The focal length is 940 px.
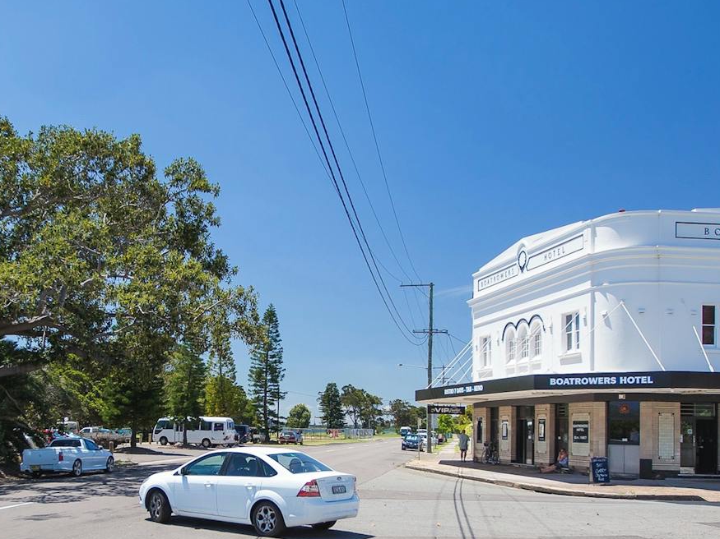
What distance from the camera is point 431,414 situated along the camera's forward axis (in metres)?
74.4

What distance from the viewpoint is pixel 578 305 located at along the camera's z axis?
36.4 meters

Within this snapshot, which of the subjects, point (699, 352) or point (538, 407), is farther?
point (538, 407)

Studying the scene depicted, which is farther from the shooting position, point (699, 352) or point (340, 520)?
point (699, 352)

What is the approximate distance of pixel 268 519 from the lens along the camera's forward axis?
15993 mm

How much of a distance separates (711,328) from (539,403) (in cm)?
857

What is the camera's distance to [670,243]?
3527 cm

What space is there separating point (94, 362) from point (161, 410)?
112ft

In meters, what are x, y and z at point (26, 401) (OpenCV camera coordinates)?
(-14.88, 5.93, 40.65)

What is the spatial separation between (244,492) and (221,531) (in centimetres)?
101

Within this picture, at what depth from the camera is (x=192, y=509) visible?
667 inches

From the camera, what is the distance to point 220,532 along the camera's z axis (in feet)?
54.0

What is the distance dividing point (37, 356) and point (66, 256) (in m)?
7.53

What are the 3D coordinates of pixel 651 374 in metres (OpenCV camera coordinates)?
(9.08, 3.31, 31.53)

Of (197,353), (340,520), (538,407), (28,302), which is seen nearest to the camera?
(340,520)

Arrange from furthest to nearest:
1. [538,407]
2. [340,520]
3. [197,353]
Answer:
[538,407] > [197,353] > [340,520]

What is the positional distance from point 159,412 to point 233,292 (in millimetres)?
34741

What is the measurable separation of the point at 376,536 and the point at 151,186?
21.0 meters

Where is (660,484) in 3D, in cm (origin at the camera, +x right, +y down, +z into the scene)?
(951, 692, 3219)

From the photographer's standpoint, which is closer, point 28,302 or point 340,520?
point 340,520

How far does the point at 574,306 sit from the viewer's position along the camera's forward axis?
1447 inches

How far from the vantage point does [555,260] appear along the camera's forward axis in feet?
126

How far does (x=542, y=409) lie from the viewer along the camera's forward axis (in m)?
40.7
